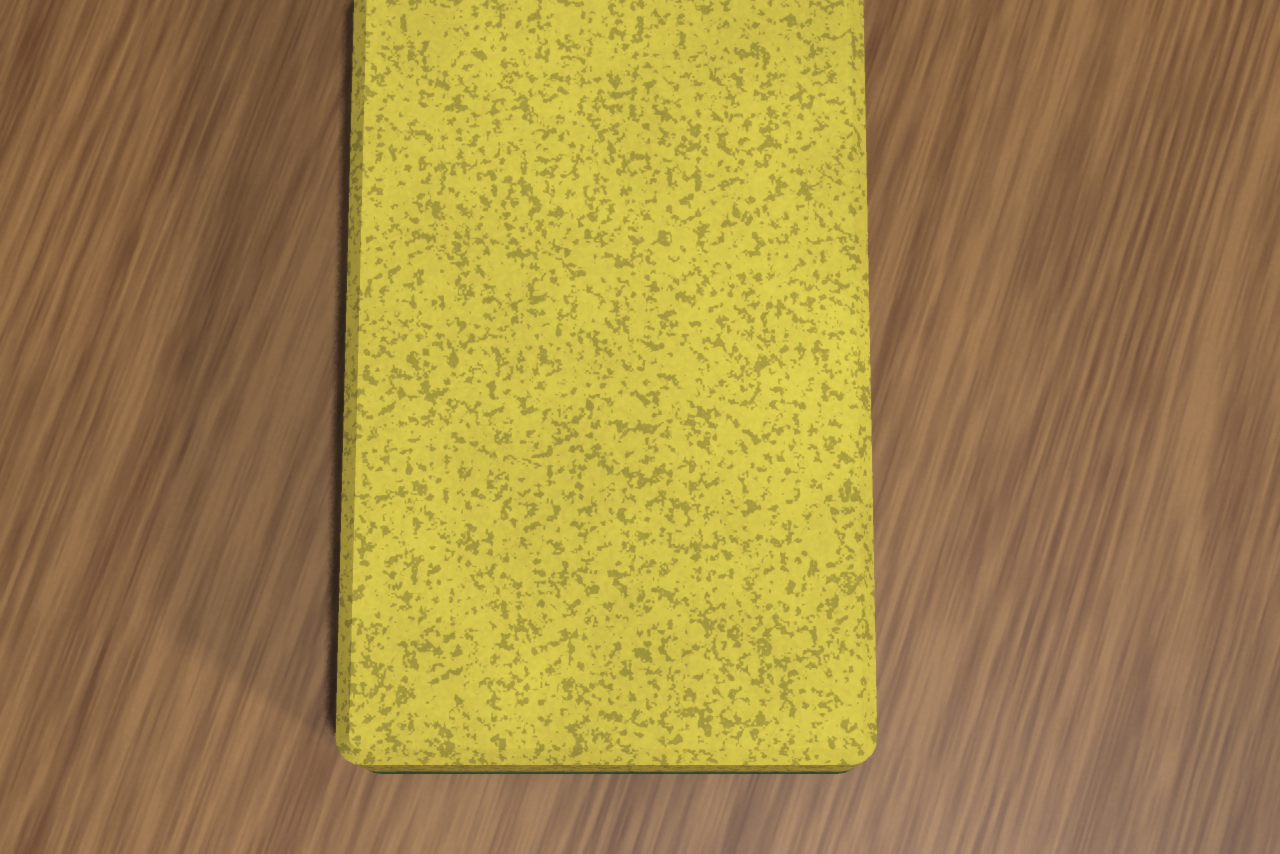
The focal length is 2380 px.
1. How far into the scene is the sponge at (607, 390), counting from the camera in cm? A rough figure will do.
32 centimetres
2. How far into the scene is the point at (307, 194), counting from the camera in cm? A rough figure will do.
35 centimetres
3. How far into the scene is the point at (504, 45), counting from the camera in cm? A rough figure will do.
33 centimetres
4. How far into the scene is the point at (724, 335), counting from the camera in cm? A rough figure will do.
32 centimetres
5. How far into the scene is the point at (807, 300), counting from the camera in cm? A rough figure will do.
32 centimetres
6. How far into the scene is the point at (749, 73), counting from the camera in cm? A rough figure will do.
32 centimetres
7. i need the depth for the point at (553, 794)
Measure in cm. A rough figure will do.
33 centimetres
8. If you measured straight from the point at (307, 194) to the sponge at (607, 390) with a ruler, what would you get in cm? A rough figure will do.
6 centimetres
